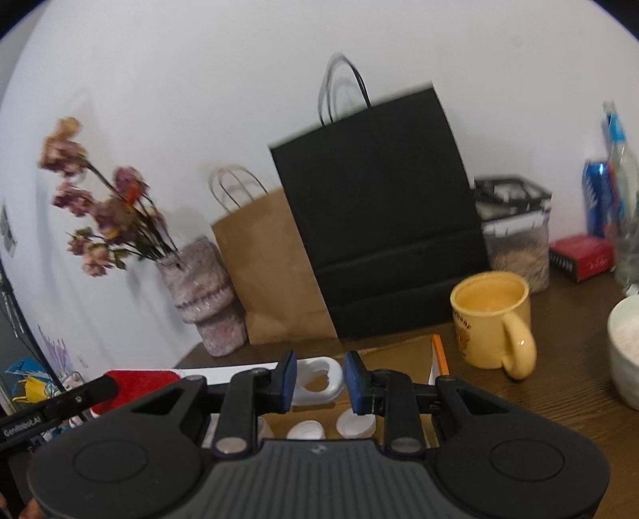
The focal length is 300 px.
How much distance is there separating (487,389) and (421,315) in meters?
0.173

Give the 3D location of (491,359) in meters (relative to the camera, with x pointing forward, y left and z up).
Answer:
(0.285, -0.189, -0.079)

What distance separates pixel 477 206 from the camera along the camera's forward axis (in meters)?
0.356

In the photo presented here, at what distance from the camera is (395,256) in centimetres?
40.5

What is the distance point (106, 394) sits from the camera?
0.542 ft

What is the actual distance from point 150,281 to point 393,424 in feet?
2.812

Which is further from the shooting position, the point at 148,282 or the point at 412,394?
the point at 148,282

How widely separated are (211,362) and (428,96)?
24.44 inches

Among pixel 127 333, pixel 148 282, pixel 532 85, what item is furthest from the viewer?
pixel 127 333

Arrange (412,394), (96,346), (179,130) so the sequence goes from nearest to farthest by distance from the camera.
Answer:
(412,394) < (179,130) < (96,346)

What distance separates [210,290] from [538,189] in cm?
60.9

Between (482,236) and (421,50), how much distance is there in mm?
321

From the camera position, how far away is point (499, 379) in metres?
0.271

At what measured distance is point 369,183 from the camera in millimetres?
376

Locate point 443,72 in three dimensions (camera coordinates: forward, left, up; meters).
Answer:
(0.355, -0.198, 0.347)

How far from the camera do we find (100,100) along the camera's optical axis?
53.6 centimetres

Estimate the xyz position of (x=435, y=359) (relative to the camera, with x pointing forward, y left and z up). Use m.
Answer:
(0.262, -0.109, -0.068)

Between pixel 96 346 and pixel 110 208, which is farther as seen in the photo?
pixel 96 346

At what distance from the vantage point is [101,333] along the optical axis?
997 mm

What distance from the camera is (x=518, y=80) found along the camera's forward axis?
314 millimetres

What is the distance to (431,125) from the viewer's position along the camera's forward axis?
0.315 metres

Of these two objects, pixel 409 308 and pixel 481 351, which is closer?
pixel 481 351

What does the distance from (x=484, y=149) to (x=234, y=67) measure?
47.8 cm
